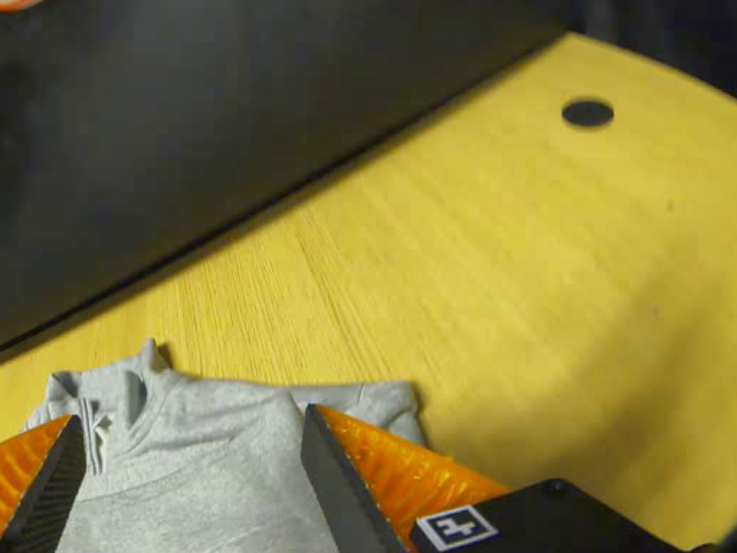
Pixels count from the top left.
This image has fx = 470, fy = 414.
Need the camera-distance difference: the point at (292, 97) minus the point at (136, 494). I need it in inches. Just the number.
2.5

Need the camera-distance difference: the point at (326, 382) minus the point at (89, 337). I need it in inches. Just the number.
-4.6

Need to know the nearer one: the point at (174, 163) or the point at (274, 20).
point at (274, 20)

